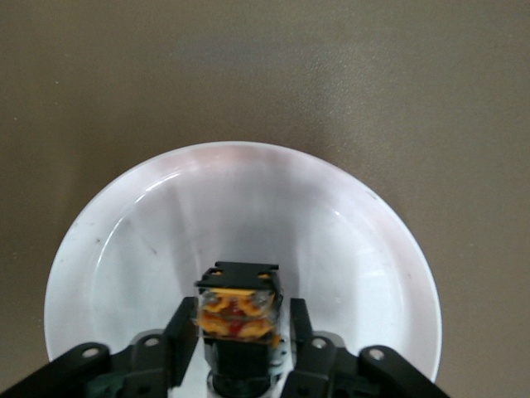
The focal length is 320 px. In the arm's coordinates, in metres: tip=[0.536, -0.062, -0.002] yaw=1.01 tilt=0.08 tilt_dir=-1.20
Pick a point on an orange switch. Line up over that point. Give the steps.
Orange switch: at (238, 312)
Where the gripper would land: (246, 317)
Gap right in the picture: about 0.000 m
Gap up in the picture: about 0.019 m
Picture right, in the arm's axes = (cos(yaw), sin(yaw)) = (cos(1.01), sin(1.01)) = (0.532, 0.847)
Picture up, in the arm's axes = (-sin(yaw), cos(yaw)) = (-0.847, 0.532)
Move = gap right * picture right + gap up * picture up = 0.000 * (0.532, 0.847) + 0.019 * (-0.847, 0.532) = (-0.016, 0.010) m
New position = tip + move = (0.536, -0.062) + (-0.016, 0.010) = (0.520, -0.052) m
Distance to move = sqrt((-0.016)^2 + 0.010^2) = 0.019 m
Already lined up (within 0.02 m)? 0.019 < 0.02, so yes
